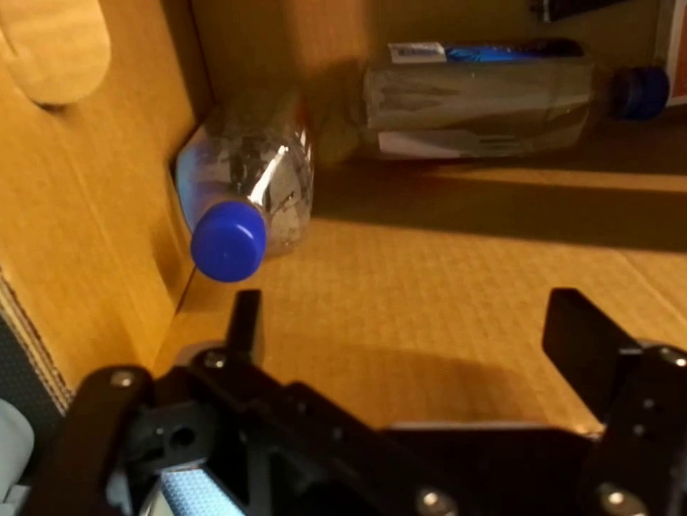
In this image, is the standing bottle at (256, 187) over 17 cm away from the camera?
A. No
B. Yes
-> B
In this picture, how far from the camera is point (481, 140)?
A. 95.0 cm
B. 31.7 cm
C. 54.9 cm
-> B
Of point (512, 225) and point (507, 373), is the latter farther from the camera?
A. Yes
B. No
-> B
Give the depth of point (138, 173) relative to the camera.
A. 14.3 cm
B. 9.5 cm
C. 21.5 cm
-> C
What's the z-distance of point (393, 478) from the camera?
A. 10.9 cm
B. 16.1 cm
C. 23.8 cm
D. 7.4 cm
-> D
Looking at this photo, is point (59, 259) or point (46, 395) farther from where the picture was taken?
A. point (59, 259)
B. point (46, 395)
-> B
